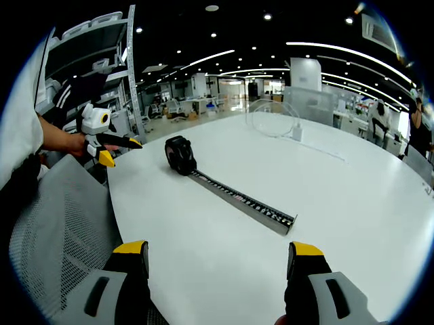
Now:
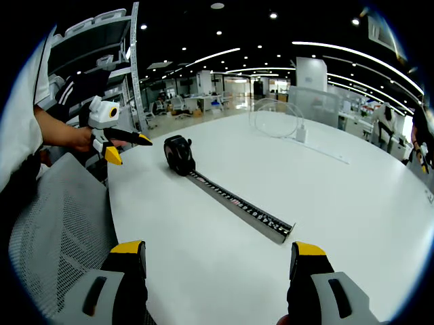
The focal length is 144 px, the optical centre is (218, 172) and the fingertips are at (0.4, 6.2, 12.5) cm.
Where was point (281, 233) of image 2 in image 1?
[285, 225]
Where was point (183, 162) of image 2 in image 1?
[184, 161]
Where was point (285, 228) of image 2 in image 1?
[288, 219]
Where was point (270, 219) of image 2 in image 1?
[273, 212]
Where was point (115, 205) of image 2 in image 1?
[117, 205]
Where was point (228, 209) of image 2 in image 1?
[231, 205]
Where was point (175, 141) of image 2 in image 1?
[177, 141]
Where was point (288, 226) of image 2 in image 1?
[291, 218]
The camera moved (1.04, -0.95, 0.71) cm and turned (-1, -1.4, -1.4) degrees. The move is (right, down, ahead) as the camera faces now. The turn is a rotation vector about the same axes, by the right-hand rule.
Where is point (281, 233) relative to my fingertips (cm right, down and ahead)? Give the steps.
In image 1: (285, 225)
Lens distortion: too large to triangulate
Depth ≈ 16.9 cm
Right of the camera ≈ 8.5 cm
Down from the camera ≈ 8.4 cm
From the fingertips = (right, down, depth) − fingertips = (8.5, 8.4, 16.9) − (0.4, 6.2, 12.5) = (8.1, 2.2, 4.4) cm
Between the fingers? no
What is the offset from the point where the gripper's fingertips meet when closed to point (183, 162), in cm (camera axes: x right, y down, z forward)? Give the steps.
In image 1: (184, 161)
Lens distortion: small
Corrected for the turn = (184, 161) rotated by (1, 1.4, 1.4) degrees = (188, 158)
Shift in x = 188 − 183 = 5 px, too small to triangulate
Depth ≈ 31.6 cm
Right of the camera ≈ -7.9 cm
Down from the camera ≈ -2.3 cm
From the fingertips = (right, down, depth) − fingertips = (-7.9, -2.3, 31.6) − (0.4, 6.2, 12.5) = (-8.3, -8.5, 19.1) cm
Between the fingers? no
